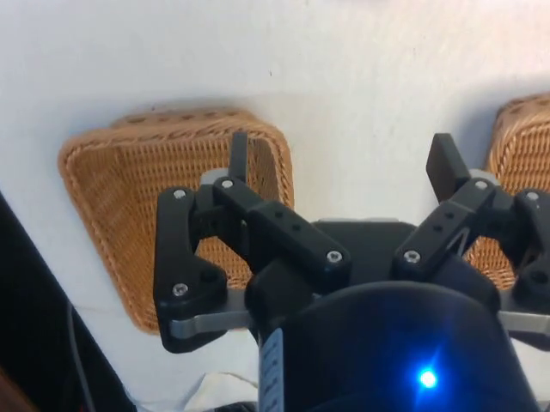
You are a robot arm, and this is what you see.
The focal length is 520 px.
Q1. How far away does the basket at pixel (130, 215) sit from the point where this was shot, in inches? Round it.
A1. 22

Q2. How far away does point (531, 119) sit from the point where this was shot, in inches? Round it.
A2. 17

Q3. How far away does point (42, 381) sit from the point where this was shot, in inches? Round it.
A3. 42

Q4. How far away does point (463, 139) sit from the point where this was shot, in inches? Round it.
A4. 21

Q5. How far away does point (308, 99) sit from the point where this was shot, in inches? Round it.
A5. 19

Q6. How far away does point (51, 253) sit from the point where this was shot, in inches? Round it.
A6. 25

